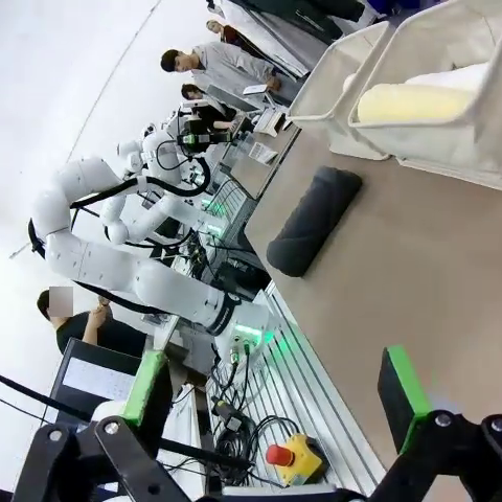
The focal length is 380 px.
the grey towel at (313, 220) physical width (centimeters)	7.7
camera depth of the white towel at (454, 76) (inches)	16.6
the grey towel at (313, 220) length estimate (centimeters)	21.3
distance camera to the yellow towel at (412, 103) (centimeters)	40.2
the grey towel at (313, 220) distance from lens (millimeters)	661
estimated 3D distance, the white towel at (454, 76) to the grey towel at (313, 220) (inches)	13.4
